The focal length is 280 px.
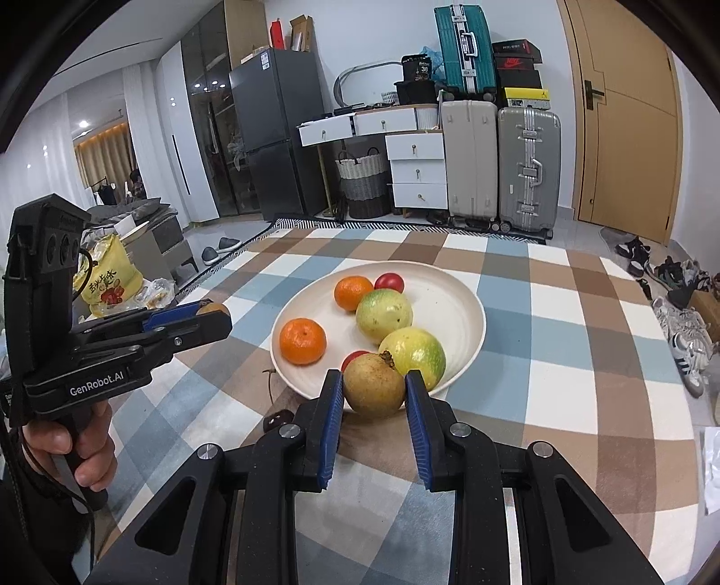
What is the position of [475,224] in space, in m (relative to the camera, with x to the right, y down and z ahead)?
(0.714, -0.604, 1.769)

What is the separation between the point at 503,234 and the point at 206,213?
361.9 cm

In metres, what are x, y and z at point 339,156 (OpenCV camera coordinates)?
(-0.285, -1.306, 2.054)

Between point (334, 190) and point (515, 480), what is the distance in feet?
8.52

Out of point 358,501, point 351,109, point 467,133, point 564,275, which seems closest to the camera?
point 358,501

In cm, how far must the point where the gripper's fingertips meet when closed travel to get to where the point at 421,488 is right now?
8.6

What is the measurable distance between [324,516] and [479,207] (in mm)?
1921

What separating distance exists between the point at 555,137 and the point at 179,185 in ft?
13.88

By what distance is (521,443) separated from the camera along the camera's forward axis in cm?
16.0

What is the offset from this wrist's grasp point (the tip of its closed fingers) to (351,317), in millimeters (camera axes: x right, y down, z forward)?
(-24, -31, 166)

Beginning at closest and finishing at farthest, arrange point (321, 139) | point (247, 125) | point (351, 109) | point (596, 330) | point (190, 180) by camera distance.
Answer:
1. point (596, 330)
2. point (351, 109)
3. point (321, 139)
4. point (247, 125)
5. point (190, 180)

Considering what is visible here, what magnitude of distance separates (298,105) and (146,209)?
4.975 feet

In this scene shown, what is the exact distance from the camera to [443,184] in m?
1.70

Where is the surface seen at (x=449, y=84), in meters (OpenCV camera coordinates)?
(0.488, -1.454, 1.272)

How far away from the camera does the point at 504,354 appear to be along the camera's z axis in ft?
0.74

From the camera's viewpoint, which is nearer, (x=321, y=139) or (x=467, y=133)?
(x=467, y=133)

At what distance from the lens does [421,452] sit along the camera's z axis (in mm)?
78

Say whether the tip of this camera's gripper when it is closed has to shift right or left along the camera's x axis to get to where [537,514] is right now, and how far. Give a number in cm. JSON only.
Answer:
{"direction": "right", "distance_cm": 3.9}

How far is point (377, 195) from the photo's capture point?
203.6 cm

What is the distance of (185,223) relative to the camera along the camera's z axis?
314.2cm

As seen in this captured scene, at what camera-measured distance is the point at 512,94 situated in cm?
119.7

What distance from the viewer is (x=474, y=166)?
4.994ft

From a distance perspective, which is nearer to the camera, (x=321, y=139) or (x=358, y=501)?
(x=358, y=501)

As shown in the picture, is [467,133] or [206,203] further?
[206,203]

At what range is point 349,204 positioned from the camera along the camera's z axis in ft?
7.00

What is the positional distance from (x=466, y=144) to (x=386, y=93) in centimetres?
86.3

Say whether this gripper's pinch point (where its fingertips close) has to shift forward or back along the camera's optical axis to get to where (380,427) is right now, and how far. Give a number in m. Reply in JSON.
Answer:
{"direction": "forward", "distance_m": 0.062}
